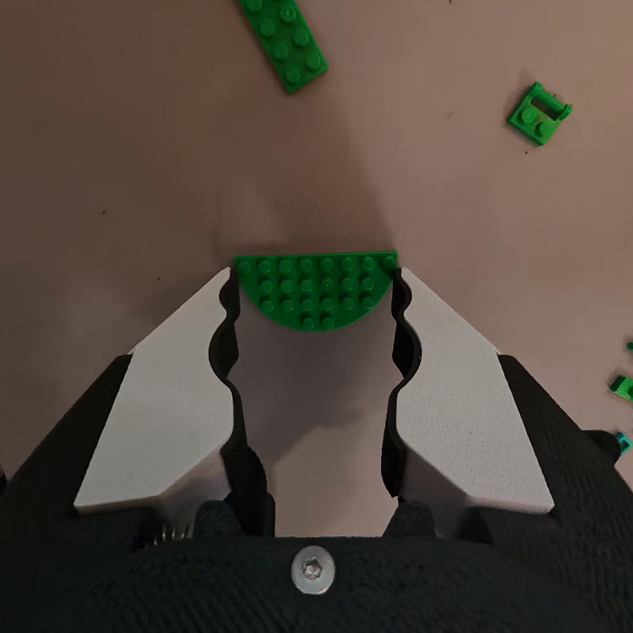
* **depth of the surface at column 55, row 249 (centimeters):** 15
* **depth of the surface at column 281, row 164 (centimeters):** 14
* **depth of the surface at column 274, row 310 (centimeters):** 16
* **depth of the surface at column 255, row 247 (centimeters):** 15
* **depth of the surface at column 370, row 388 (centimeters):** 17
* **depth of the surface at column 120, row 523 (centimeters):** 6
